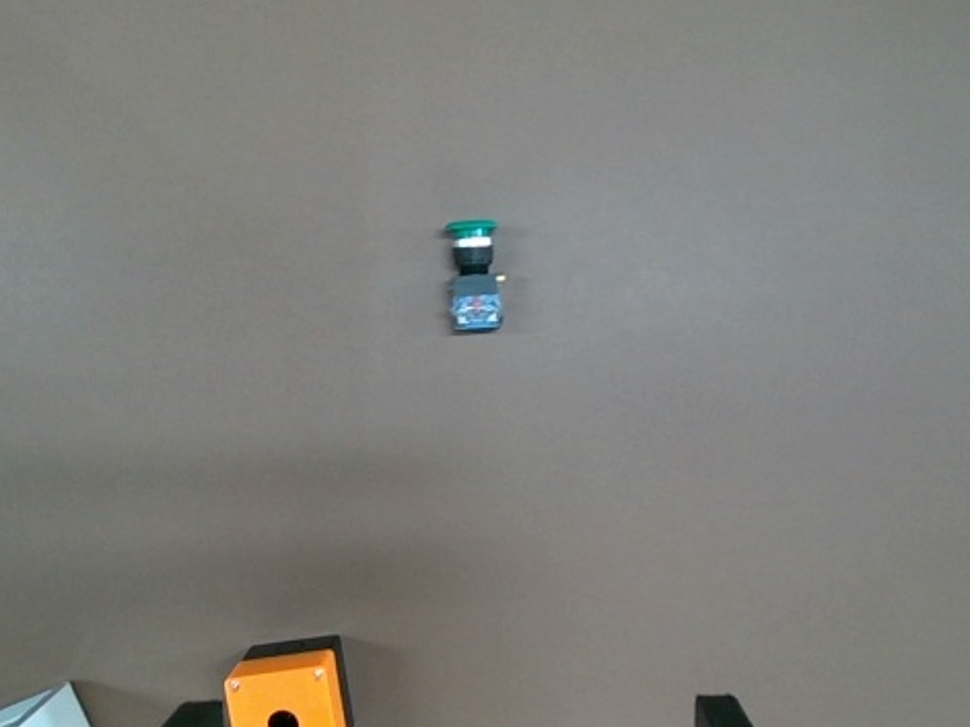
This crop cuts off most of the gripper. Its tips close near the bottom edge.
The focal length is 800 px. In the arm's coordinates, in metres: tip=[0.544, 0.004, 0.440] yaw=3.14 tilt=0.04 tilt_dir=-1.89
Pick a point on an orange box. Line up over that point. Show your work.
Orange box: pixel (287, 695)
Going straight down, the gripper lands at: (487, 452)
Error right in the image ~ -0.143 m
Error up in the image ~ -0.163 m
Image right, in the arm's axes = (cos(yaw), sin(yaw)) = (cos(3.14), sin(3.14)) = (-1.000, 0.002)
Image up, in the arm's axes = (-sin(yaw), cos(yaw)) = (-0.002, -1.000)
Move = error right * image right + error up * image up = -0.143 * (-1.000, 0.002) + (-0.163) * (-0.002, -1.000) = (0.143, 0.163) m
Goal = tip + move = (0.544, 0.004) + (0.143, 0.163) = (0.687, 0.167) m
Distance to move = sqrt(0.143**2 + 0.163**2) = 0.217 m
Lined up to begin with (within 0.02 m)? 0.217 >= 0.02, so no
